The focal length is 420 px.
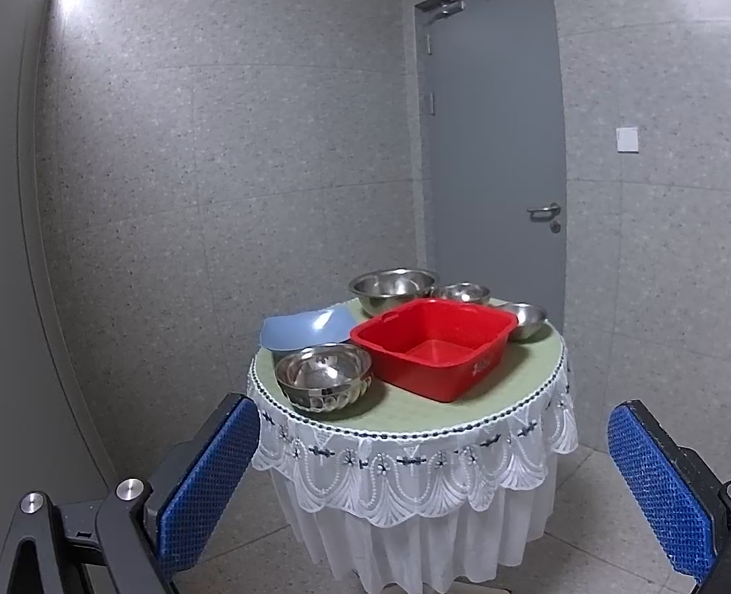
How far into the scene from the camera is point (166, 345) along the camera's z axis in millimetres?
1889

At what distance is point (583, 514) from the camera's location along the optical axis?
127.1cm

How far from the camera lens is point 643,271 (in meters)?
1.470

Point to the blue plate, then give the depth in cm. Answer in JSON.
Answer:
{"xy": [304, 327], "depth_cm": 82.1}

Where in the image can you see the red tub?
(434,345)

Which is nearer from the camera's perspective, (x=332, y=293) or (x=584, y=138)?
(x=584, y=138)

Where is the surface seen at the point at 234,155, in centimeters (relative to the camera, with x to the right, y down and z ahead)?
(-65.5, -66.7, 189.7)

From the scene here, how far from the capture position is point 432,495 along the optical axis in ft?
1.790

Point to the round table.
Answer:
[485,396]

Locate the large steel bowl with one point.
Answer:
[394, 287]

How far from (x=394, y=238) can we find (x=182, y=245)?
1234 millimetres

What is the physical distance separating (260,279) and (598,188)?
5.490ft

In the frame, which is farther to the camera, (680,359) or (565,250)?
(565,250)

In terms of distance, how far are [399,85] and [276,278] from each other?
1336mm

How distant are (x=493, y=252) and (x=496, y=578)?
1.676 m

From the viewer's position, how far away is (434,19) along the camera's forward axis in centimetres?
220.2

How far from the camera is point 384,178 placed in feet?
7.771

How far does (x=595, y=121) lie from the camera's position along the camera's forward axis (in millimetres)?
1486

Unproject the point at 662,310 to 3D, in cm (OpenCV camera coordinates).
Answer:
(121.1, 7.3, 141.4)

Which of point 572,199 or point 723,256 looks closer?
point 723,256

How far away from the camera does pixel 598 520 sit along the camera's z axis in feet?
3.976
